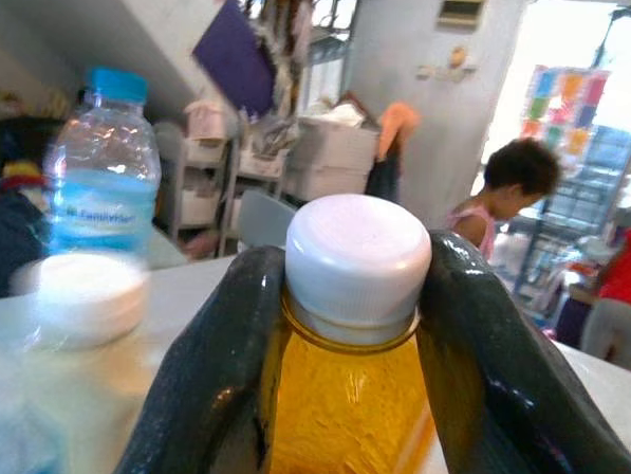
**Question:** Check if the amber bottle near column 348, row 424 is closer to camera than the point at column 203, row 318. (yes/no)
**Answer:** no

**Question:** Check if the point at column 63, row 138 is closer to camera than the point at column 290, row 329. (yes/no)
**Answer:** no

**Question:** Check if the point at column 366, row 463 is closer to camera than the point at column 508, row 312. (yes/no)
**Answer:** no

